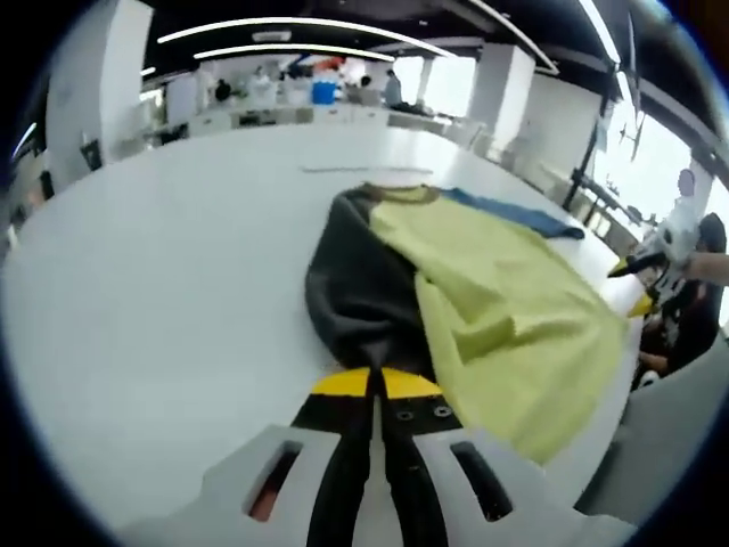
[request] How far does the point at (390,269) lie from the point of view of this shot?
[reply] 19.7 centimetres
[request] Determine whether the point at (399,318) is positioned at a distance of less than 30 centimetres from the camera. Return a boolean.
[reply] true
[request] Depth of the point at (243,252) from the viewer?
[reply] 22.0 centimetres
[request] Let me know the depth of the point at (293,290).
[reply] 19.7 centimetres
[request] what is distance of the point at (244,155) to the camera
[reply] 45.9 centimetres
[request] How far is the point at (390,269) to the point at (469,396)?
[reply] 11.5 centimetres
